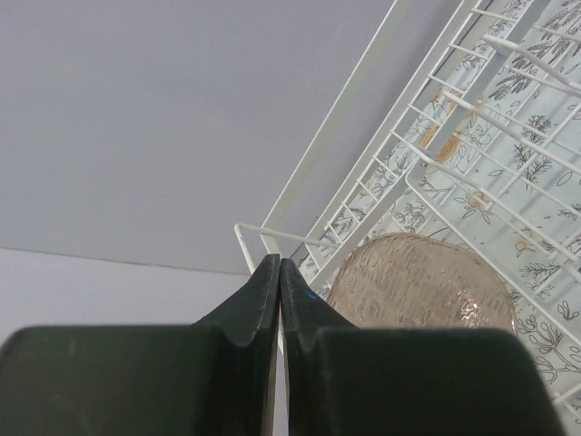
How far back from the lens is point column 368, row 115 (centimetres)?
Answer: 36.6 centimetres
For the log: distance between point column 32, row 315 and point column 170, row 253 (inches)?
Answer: 5.7 inches
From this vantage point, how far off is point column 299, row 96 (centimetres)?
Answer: 32.9 centimetres
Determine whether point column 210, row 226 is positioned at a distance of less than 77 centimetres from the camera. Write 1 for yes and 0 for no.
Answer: 1
